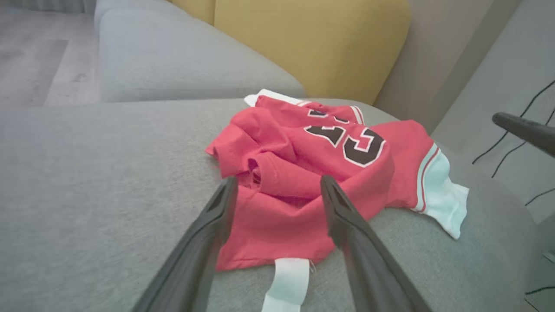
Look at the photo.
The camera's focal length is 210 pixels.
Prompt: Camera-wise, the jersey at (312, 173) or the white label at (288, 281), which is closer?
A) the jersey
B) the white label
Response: B

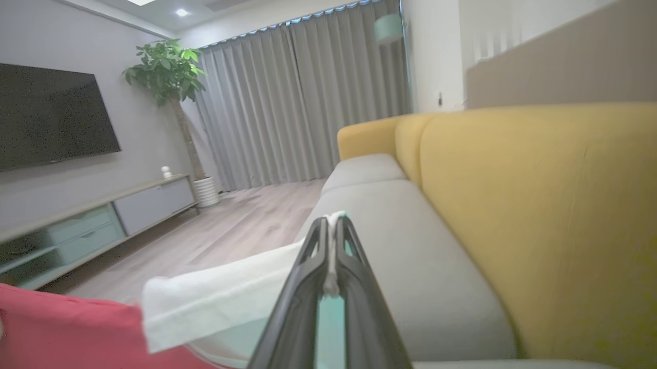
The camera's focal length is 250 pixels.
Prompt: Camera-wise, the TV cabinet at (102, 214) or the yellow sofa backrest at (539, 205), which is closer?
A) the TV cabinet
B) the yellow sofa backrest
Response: B

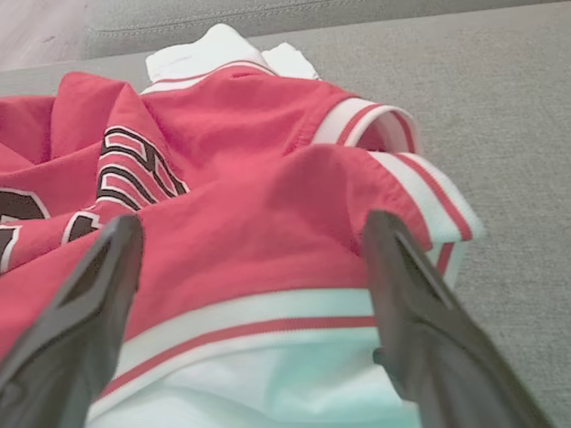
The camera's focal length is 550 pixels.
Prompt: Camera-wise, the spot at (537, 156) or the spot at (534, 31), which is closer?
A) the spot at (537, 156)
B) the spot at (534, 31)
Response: A

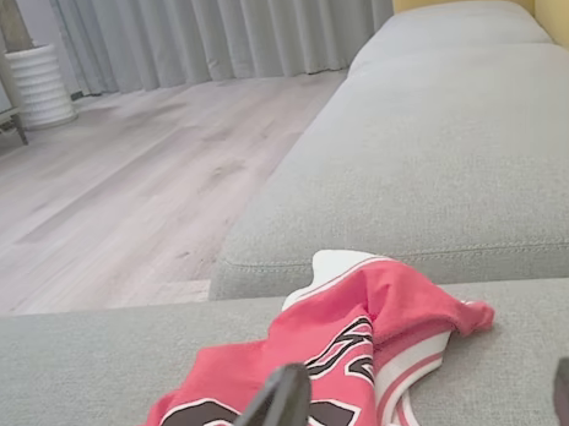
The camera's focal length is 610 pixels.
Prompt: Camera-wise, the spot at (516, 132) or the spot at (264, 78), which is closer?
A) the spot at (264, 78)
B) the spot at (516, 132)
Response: B

